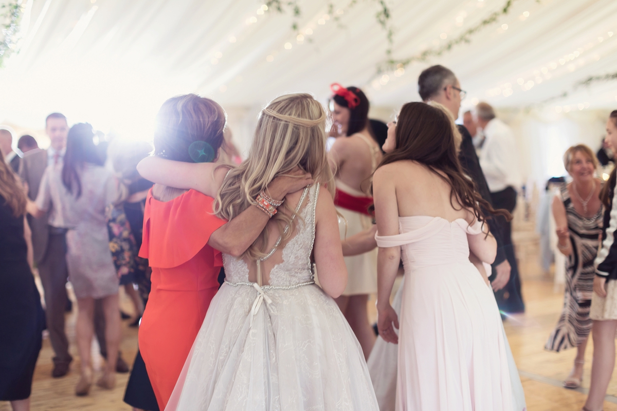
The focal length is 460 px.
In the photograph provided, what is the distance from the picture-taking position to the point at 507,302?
4.38 m

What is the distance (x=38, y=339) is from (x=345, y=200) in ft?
5.75

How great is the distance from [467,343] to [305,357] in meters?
0.63

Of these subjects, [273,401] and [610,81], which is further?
[610,81]

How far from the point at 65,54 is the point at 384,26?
172 inches

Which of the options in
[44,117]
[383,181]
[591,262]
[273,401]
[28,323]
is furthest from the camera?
[44,117]

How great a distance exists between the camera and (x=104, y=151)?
3102mm

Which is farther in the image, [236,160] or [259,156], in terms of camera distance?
[236,160]

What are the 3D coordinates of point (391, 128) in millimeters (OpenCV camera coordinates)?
(330, -308, 1851)

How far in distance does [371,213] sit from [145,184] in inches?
53.8

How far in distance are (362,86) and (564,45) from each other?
10.6ft

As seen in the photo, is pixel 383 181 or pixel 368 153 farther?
pixel 368 153

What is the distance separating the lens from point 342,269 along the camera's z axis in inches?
58.3

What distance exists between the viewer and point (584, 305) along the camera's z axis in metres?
2.83

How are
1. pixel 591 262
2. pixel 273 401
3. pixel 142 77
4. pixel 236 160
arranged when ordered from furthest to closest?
pixel 142 77
pixel 236 160
pixel 591 262
pixel 273 401

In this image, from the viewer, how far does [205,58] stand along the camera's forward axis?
6.89 metres

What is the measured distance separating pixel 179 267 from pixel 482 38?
21.3 ft

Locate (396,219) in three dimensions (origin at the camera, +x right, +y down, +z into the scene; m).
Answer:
(0.32, 0.05, 1.69)

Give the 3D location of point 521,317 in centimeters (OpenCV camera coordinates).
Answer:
(197, 104, 428)

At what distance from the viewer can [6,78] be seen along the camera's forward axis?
6.34m

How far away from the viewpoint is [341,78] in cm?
827

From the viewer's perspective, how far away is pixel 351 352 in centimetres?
142

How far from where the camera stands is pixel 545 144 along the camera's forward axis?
12422 mm
